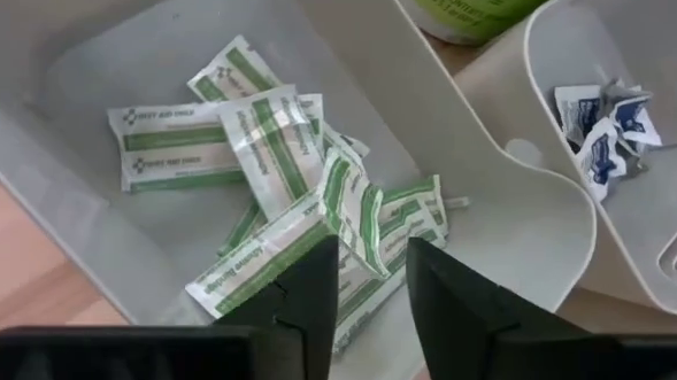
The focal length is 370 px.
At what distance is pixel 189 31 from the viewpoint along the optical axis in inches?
6.66

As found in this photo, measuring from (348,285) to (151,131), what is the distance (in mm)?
110

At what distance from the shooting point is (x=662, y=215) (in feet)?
0.684

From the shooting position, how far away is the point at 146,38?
162 mm

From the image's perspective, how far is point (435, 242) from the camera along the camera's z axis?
0.193 metres

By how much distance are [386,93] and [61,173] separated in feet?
0.446

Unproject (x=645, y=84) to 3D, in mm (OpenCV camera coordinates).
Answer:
(222, -77, 264)

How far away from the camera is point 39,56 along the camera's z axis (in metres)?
0.138

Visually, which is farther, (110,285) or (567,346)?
(110,285)

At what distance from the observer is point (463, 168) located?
0.575 ft

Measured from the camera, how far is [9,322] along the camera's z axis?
13.9 cm

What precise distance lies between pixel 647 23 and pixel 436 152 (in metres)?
0.197

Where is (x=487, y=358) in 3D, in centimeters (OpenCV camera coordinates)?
(2.5, 2.9, 6.2)

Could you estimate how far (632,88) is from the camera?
0.251m

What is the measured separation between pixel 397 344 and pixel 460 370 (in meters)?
0.119

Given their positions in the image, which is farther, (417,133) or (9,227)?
(417,133)

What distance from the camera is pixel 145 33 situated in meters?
0.162

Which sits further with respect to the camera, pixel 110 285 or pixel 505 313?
pixel 110 285

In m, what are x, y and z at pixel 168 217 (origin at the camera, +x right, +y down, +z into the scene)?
(-0.072, 0.012, 0.159)

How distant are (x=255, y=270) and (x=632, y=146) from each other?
258 mm

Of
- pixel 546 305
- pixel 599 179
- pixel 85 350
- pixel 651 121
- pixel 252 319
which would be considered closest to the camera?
pixel 85 350

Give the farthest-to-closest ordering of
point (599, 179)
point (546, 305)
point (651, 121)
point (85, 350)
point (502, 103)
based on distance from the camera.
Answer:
point (651, 121) > point (599, 179) > point (502, 103) > point (546, 305) > point (85, 350)

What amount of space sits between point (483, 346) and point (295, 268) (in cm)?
4.1
